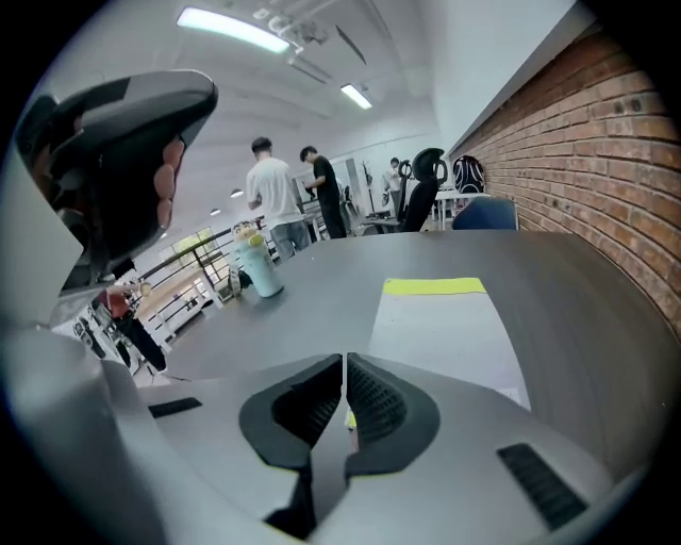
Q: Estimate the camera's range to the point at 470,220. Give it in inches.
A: ~34.6 in
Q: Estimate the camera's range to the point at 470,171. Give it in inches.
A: ~50.8 in
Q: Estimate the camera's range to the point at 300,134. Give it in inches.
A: ~175.2 in
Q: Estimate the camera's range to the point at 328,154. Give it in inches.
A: ~180.3 in
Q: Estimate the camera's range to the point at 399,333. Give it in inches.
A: ~8.7 in
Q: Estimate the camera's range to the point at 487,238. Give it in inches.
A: ~16.5 in
